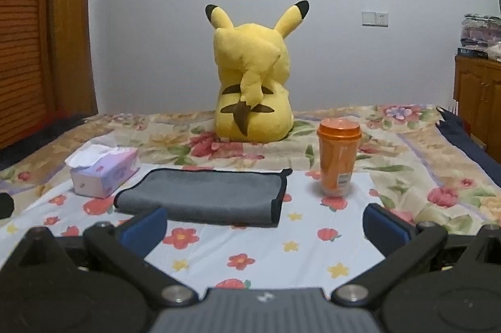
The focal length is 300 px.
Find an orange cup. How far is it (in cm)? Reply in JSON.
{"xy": [339, 135], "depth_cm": 50.1}
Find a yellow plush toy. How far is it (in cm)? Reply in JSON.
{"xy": [250, 53], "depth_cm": 79.5}
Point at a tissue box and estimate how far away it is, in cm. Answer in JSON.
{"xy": [98, 180], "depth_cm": 51.5}
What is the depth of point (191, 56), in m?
1.846
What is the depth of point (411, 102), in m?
1.810
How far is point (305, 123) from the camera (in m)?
1.034
